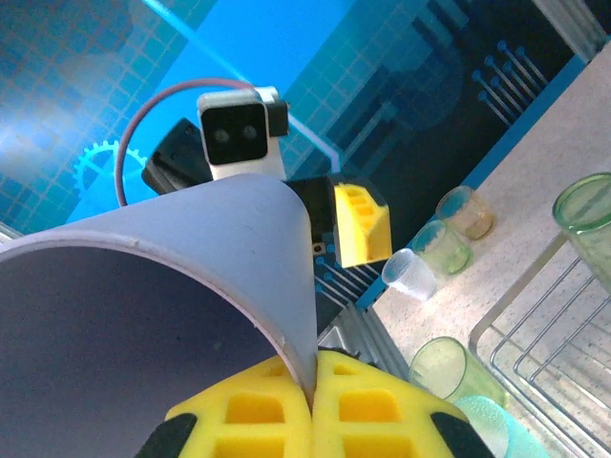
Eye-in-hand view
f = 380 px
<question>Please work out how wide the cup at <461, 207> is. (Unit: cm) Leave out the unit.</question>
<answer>6.4</answer>
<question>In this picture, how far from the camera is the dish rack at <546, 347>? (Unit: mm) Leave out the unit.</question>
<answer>440</answer>
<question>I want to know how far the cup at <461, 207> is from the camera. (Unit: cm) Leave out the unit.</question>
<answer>63.3</answer>
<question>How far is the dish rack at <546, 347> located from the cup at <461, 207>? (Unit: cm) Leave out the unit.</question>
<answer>26.5</answer>
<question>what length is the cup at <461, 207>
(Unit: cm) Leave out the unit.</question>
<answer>9.8</answer>
